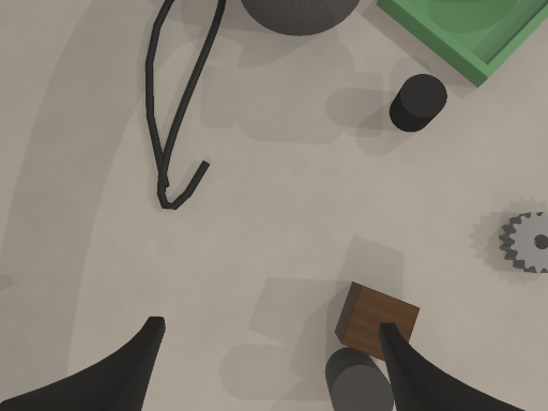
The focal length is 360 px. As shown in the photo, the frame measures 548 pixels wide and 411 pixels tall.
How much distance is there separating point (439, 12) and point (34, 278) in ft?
1.248

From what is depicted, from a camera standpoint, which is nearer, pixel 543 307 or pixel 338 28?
pixel 543 307

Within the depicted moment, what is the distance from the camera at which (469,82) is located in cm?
28.3

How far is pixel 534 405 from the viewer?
24.8cm

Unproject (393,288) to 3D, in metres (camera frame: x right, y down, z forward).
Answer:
(0.087, 0.060, 0.264)

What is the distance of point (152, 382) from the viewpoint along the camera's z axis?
0.264 metres

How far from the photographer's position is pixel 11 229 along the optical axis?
0.288 m

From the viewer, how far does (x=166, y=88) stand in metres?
0.297

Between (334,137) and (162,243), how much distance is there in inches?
6.15

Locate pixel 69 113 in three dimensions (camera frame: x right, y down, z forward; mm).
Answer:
(-169, -75, 299)

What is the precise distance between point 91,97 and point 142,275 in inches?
6.02

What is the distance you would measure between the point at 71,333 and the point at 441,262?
0.280 meters

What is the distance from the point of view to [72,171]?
0.292m

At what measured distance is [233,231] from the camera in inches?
10.91

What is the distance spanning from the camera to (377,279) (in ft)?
0.872

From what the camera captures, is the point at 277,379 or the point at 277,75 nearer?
the point at 277,379
